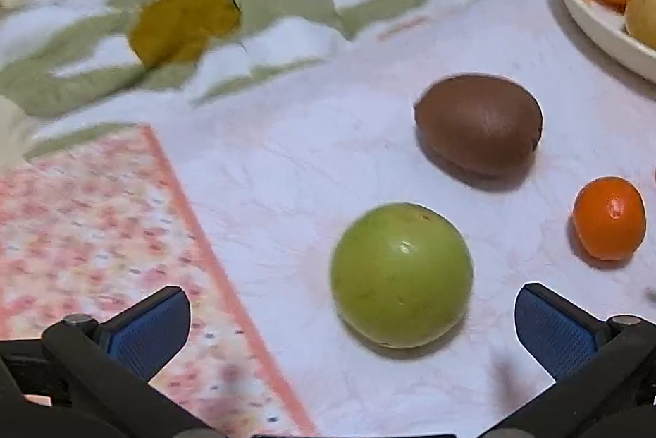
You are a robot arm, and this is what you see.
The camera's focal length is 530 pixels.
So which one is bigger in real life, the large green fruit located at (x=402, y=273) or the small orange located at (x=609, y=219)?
The large green fruit
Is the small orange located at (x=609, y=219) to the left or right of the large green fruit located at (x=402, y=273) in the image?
Right
